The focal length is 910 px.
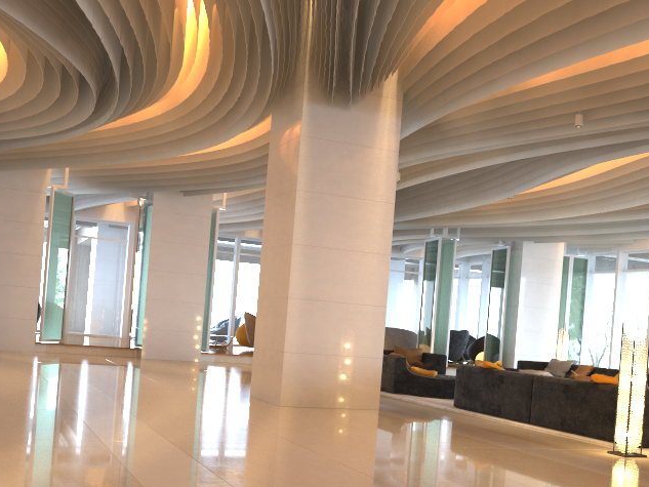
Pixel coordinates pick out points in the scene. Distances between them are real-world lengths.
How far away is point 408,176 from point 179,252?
6200 millimetres

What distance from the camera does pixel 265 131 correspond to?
1463cm

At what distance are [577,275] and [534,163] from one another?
10584 millimetres

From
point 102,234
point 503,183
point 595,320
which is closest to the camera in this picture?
point 503,183

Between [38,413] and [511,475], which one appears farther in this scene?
[38,413]

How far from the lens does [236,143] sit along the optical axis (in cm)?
1584

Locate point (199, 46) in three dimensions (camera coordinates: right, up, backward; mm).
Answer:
(-1603, 2531, -12273)

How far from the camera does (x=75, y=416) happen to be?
802 cm

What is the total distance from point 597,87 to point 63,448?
22.8 feet

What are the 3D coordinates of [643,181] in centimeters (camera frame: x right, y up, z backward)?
(528, 103, -1486)

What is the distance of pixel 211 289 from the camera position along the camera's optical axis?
20.3 meters

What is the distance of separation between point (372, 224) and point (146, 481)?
623 centimetres

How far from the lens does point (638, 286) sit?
2242cm

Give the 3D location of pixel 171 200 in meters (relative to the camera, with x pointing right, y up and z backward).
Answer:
(-3.22, 0.89, -19.80)

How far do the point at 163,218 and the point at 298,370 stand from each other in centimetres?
992

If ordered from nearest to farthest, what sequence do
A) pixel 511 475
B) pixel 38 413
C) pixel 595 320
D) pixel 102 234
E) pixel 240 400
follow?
pixel 511 475 < pixel 38 413 < pixel 240 400 < pixel 595 320 < pixel 102 234

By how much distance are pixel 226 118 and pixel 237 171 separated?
4.37 meters

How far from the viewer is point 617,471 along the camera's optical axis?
6.80 meters

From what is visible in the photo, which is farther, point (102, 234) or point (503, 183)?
point (102, 234)

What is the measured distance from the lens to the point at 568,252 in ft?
82.2

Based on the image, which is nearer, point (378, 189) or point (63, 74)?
point (378, 189)

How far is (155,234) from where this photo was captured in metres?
19.6

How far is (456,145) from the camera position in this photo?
12571 mm
